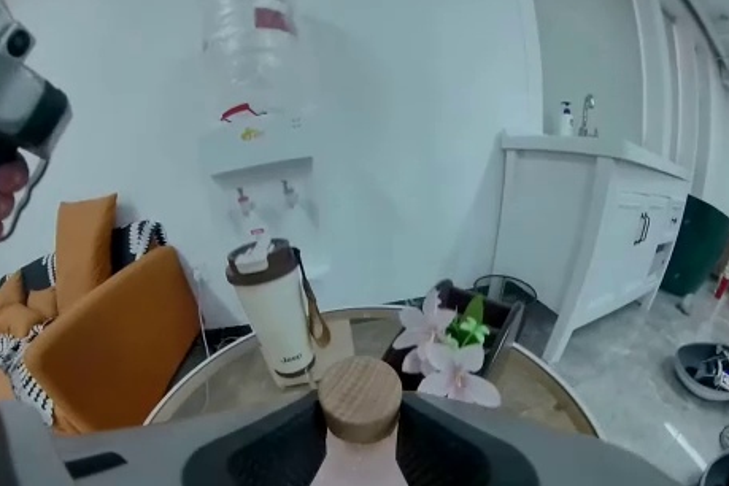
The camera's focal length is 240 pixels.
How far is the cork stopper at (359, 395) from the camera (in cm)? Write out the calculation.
Physical size ≈ 3.5 cm
Opposite edges: (359, 356), (359, 442)
Size in pixels = 442 − 356 = 86 px
Depth = focal length × physical size / size in pixels = 240 × 3.5 / 86 = 9.8 cm
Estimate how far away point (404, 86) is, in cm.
69.5
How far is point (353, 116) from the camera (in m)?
0.722
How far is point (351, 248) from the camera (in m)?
0.945
